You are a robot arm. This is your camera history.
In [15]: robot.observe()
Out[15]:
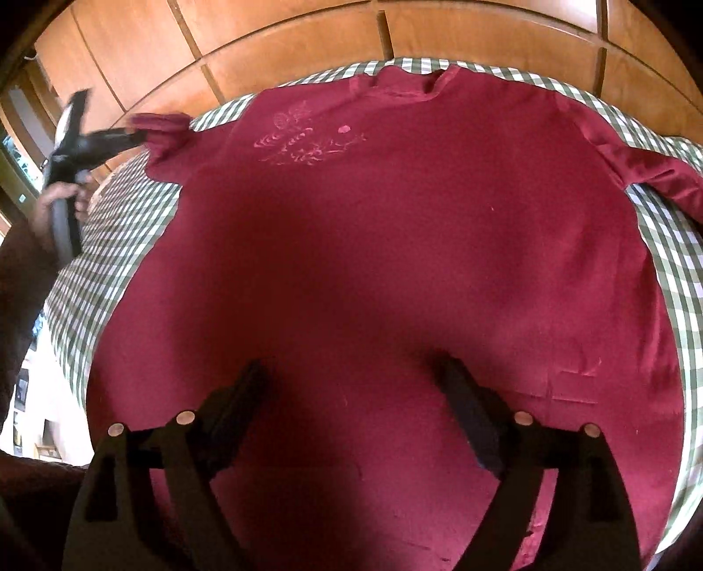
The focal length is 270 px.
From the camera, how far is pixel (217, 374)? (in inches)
~4.9 inches.
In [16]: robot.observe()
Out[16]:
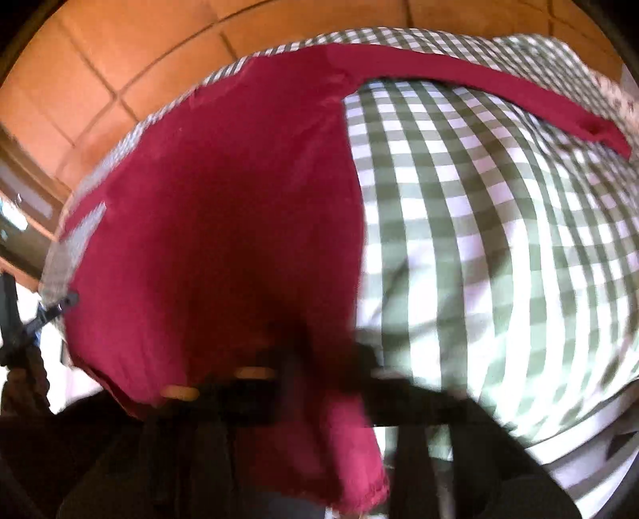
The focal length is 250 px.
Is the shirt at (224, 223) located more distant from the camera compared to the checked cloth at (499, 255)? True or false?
True.
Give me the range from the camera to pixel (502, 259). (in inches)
~4.4 inches.
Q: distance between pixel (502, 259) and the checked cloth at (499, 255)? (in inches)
~0.1 inches.
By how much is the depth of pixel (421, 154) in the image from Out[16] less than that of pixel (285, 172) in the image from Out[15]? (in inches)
1.0 inches.
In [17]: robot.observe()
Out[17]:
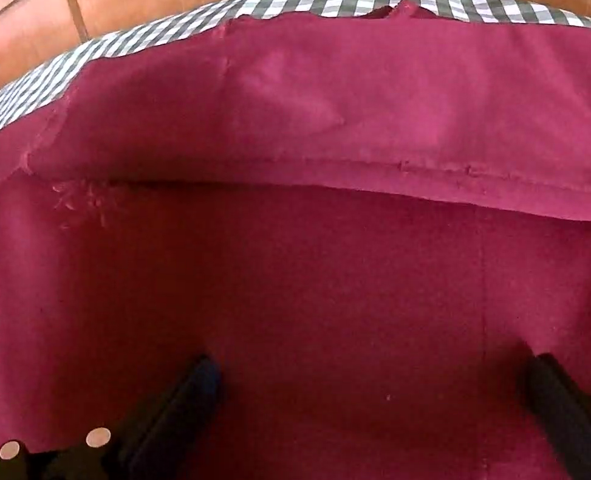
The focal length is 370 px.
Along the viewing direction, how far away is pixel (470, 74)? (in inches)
~5.8 inches.
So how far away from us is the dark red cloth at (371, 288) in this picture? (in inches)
~4.6 inches.
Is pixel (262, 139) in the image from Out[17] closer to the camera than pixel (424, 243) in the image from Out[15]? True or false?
False.
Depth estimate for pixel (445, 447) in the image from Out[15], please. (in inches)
~3.6 inches.
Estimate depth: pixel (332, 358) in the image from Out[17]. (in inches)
~4.1 inches.
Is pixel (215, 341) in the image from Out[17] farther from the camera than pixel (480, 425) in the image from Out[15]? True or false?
True.
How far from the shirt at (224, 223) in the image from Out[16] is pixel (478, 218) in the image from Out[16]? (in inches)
~6.4 inches.
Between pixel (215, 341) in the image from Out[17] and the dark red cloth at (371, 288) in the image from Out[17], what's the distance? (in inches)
~2.1 inches.
